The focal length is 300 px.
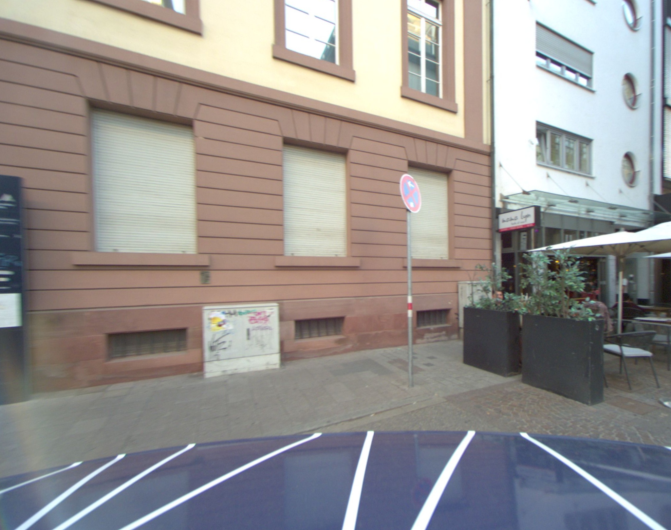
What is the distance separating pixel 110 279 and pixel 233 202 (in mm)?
2061

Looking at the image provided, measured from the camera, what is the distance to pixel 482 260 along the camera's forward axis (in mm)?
7077

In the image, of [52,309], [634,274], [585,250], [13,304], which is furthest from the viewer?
[634,274]

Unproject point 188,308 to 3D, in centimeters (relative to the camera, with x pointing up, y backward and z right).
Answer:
(-70, -501, -228)

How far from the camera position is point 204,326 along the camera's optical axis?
471cm

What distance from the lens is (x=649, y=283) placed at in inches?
394

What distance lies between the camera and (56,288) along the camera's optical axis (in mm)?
4517

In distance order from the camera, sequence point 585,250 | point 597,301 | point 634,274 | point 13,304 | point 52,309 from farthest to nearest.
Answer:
1. point 634,274
2. point 597,301
3. point 585,250
4. point 52,309
5. point 13,304

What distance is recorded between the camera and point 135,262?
5.04 meters

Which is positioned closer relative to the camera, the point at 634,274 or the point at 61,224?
the point at 61,224

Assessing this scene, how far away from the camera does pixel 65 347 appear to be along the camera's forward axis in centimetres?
449

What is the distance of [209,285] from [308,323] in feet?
5.81

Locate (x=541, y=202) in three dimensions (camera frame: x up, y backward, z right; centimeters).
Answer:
(178, -798, 593)

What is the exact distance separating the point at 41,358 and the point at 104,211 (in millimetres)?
2157

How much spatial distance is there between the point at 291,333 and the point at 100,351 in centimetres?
271

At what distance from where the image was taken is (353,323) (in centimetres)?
587

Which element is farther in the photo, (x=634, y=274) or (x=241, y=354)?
(x=634, y=274)

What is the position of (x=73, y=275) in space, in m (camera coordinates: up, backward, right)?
(-0.16, -4.54, -3.51)

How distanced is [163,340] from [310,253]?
9.13ft

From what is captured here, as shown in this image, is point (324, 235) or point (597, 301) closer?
point (324, 235)

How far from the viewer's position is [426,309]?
21.2ft

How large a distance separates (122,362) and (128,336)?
516mm

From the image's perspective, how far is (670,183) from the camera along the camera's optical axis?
10717 mm
